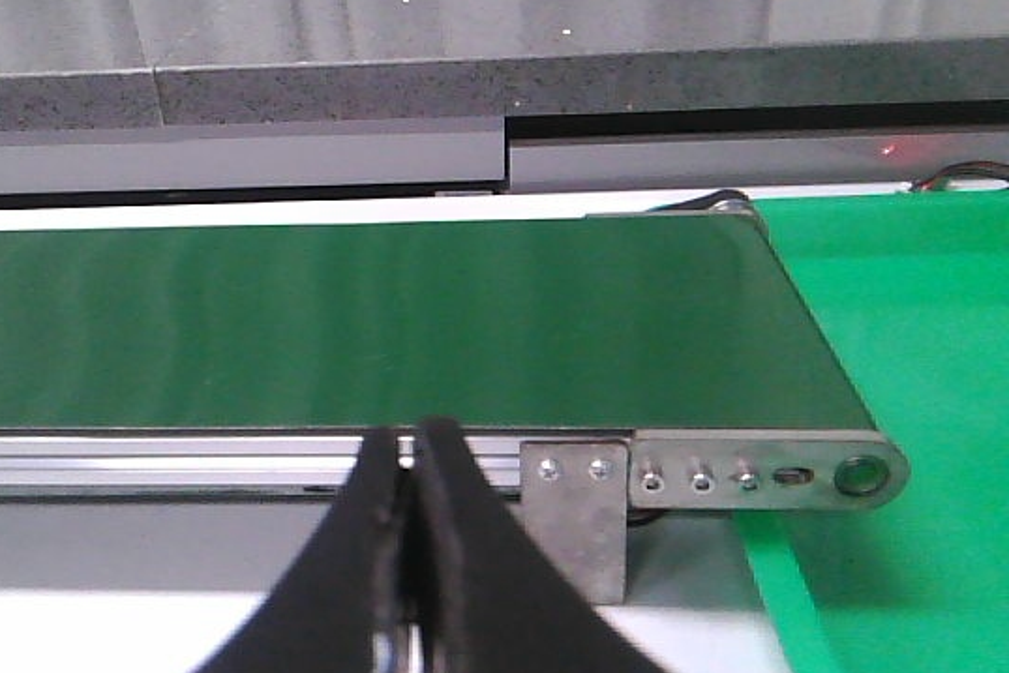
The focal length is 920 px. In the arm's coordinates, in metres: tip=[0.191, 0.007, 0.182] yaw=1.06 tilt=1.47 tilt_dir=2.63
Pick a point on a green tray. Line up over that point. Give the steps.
Green tray: at (886, 600)
Going straight down, the gripper lands: below the image
Gap right in the image ≈ 0.143 m
Gap up in the image ≈ 0.133 m
Image right, in the arm's axes = (cos(yaw), sin(yaw)) = (cos(1.06), sin(1.06)) = (0.489, 0.872)
Image up, in the arm's axes = (-sin(yaw), cos(yaw)) = (-0.872, 0.489)
Move = gap right × image right + gap up × image up = 0.143 × (0.489, 0.872) + 0.133 × (-0.872, 0.489) = (-0.046, 0.190) m
New position = tip + move = (0.191, 0.007) + (-0.046, 0.190) = (0.145, 0.197) m
Length of the move = √((-0.046)² + 0.190²) = 0.195 m
Lined up already (within 0.02 m)? 0.195 ≥ 0.02, so no
